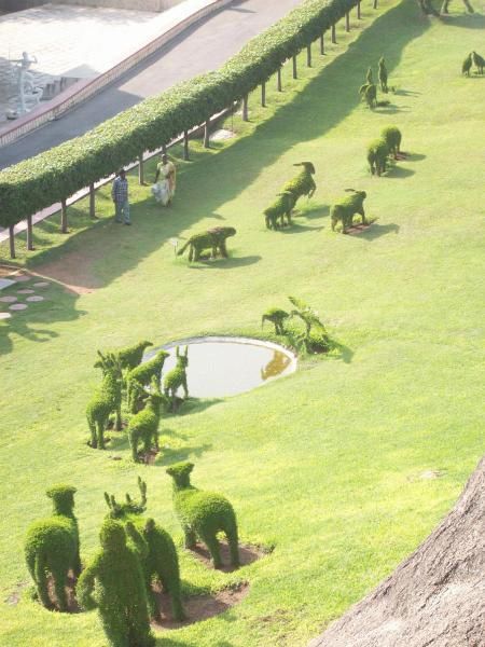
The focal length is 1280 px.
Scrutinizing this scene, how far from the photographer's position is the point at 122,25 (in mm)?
65000

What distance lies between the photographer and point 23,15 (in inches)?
2694

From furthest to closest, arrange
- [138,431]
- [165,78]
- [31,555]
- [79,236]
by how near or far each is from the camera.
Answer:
[165,78]
[79,236]
[138,431]
[31,555]

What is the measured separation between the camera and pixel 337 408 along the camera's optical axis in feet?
78.6

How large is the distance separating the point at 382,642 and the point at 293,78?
42.3m

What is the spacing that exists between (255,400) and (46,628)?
9293mm

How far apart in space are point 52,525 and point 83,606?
5.88 feet

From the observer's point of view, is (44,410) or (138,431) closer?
(138,431)

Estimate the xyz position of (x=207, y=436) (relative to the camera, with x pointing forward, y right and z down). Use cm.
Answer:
(2378, -65, 209)

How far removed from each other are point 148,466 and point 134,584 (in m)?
7.76

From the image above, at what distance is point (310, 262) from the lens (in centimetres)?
3406

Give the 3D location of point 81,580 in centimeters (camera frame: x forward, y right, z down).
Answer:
(1548, -195, 311)

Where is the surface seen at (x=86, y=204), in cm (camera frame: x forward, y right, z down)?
(4041, -491, -376)

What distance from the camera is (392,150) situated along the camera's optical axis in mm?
41000

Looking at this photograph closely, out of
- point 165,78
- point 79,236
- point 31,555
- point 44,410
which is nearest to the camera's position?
point 31,555

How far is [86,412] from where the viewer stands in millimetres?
23984

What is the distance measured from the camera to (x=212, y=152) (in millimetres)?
44906

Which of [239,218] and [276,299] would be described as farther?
[239,218]

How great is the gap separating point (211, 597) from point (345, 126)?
31332 millimetres

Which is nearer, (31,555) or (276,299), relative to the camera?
(31,555)

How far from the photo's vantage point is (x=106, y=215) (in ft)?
130

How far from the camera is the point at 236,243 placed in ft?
120

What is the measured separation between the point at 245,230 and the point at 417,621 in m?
26.9
